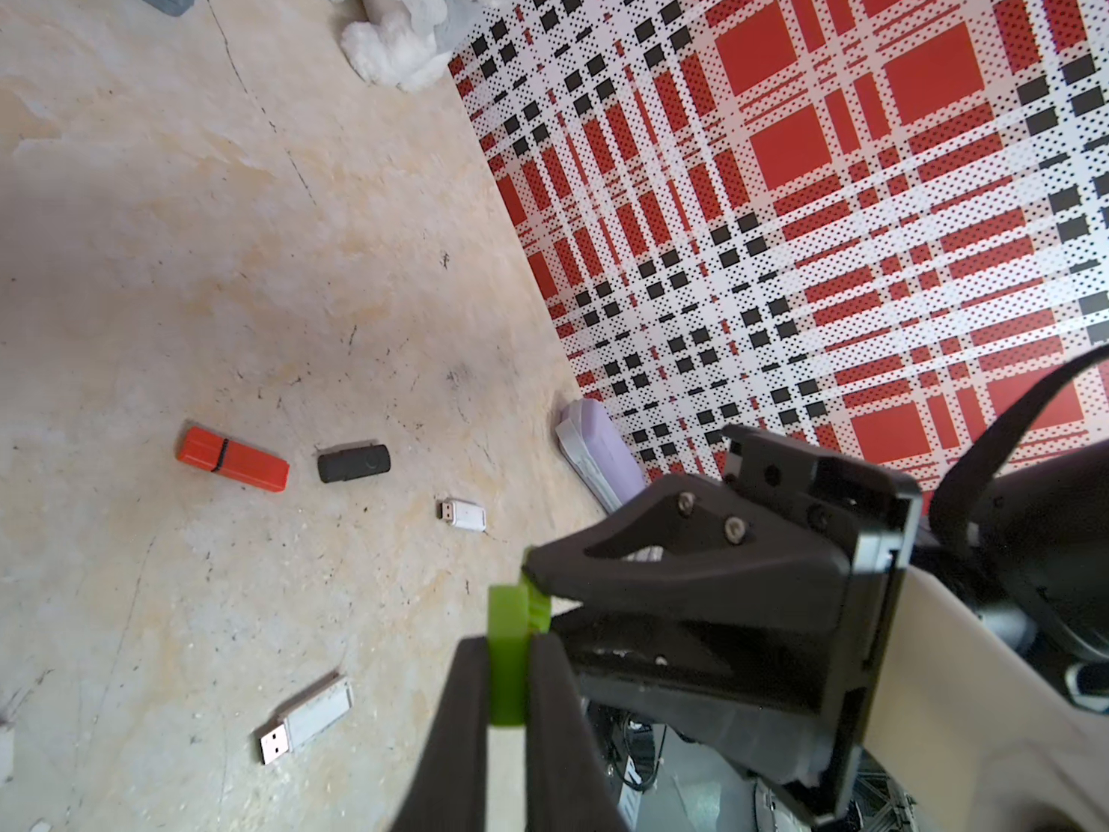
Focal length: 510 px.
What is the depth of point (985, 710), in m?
0.113
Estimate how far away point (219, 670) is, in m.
0.242
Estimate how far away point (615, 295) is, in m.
0.743
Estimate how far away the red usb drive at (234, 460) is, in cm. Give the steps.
True span ≈ 5.5 cm
Endpoints: (183, 442), (286, 479)
Apparent span = √((286 − 183)² + (479 − 442)²) = 109 px
Depth = focal length × true span ÷ apparent span = 510 × 5.5 ÷ 109 = 25.7 cm
